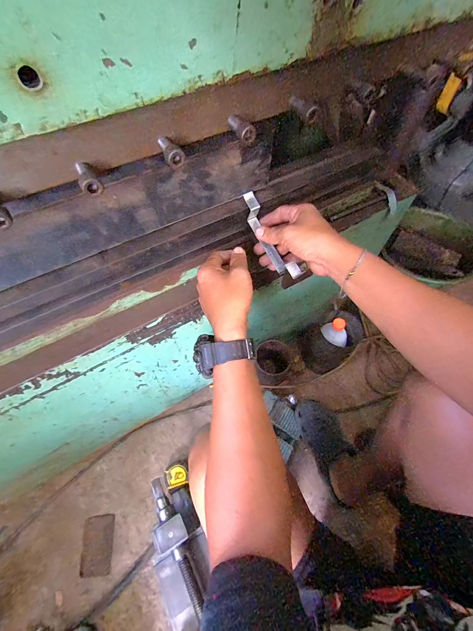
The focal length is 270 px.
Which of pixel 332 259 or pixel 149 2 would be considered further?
pixel 332 259

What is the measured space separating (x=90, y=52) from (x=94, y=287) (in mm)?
264

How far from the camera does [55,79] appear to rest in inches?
7.53

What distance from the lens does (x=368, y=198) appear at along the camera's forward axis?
21.10 inches

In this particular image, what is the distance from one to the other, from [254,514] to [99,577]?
68.9 centimetres

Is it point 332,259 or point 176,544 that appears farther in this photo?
point 176,544

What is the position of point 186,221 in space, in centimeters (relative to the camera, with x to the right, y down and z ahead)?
(-7.2, -13.5, 39.5)

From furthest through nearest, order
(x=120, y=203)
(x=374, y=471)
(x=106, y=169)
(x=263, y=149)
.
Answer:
(x=374, y=471) > (x=263, y=149) > (x=120, y=203) > (x=106, y=169)

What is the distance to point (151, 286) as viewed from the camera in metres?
0.429

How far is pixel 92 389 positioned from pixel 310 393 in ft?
2.078

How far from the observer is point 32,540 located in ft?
2.342

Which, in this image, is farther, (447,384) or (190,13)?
(447,384)

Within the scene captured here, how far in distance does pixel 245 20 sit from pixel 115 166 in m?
0.167

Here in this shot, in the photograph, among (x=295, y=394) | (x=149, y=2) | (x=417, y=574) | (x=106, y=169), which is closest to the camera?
(x=149, y=2)

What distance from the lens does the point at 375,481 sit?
65.9cm

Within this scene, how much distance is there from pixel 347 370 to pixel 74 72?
0.899 metres

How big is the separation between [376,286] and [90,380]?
46.4 centimetres

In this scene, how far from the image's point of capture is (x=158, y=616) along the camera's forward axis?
627mm

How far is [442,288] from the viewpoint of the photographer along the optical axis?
920mm

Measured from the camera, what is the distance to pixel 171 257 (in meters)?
0.416

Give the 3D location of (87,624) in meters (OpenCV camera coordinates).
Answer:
(-0.332, 0.686, 0.610)

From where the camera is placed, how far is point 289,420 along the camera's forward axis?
80.9 cm

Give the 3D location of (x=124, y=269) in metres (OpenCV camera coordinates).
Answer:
(-0.160, -0.066, 0.390)
